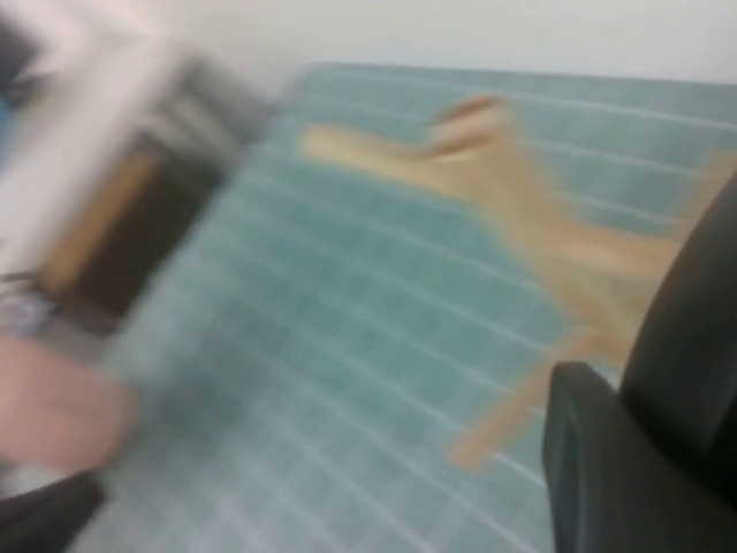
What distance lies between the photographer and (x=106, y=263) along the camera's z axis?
1161 millimetres

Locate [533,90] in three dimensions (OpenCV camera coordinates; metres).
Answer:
(0.155, -0.173, 0.622)

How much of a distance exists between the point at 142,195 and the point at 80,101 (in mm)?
168

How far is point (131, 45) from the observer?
108.6 cm

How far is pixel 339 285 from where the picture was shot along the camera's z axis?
65.1cm

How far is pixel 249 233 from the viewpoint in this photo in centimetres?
77.7

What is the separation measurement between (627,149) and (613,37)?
0.09 m

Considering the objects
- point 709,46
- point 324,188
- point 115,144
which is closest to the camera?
point 709,46

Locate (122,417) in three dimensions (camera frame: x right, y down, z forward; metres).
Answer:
(-0.237, 0.134, 0.701)

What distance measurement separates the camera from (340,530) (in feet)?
1.70

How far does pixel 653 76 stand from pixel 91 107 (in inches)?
32.18

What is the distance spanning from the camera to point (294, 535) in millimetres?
537

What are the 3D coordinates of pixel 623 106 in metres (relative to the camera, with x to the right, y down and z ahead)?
(0.209, -0.141, 0.555)

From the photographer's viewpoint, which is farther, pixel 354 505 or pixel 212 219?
pixel 212 219

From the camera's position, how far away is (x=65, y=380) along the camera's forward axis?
0.66 metres

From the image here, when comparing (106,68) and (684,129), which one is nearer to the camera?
(684,129)

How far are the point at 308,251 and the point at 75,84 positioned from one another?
67.2cm

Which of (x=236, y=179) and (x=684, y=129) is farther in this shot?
(x=236, y=179)

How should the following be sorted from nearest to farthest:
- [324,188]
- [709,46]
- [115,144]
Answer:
[709,46] < [324,188] < [115,144]

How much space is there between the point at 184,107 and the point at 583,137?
681 mm

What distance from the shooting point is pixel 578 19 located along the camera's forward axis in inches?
21.35

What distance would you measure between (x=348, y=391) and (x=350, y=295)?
0.317ft

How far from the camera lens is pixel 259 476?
0.59 m
